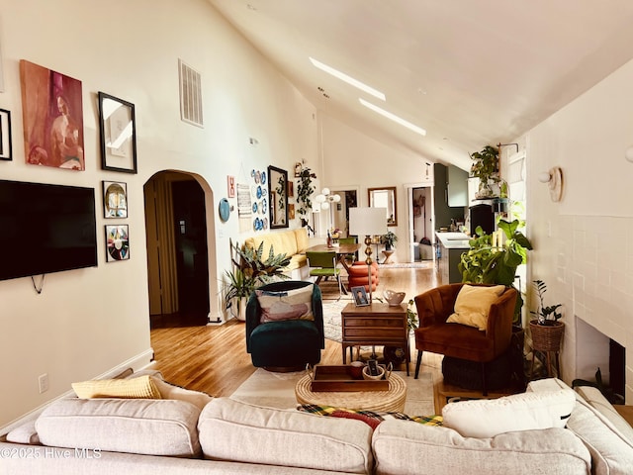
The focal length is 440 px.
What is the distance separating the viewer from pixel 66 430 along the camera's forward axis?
5.00ft

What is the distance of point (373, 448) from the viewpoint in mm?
1331

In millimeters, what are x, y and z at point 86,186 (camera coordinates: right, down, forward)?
(-1950, -432, 3742)

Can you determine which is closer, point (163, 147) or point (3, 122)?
point (3, 122)

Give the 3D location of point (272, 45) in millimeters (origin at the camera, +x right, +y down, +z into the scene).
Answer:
(-691, -3018, 6926)

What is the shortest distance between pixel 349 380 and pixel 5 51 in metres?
3.18

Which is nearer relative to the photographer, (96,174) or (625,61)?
(625,61)

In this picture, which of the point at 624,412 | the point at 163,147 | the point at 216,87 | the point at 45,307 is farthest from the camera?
the point at 216,87

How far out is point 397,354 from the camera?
13.7ft

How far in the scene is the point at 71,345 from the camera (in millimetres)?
3564

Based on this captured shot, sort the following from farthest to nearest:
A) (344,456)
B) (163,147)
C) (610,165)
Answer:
(163,147) → (610,165) → (344,456)

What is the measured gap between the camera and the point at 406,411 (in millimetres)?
3268

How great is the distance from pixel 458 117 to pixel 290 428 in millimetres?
4538

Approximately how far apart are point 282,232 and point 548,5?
7211 millimetres

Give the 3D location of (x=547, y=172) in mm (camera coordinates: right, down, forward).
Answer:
(1858, -521, 3551)

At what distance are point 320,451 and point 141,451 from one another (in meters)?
0.61

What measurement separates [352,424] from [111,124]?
366 centimetres

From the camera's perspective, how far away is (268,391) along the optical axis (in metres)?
3.76

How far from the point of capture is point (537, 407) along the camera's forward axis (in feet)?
4.78

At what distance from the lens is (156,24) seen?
4828 mm

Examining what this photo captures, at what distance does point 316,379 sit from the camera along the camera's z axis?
2873 mm

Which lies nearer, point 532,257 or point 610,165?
point 610,165

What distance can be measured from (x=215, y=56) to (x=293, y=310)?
159 inches
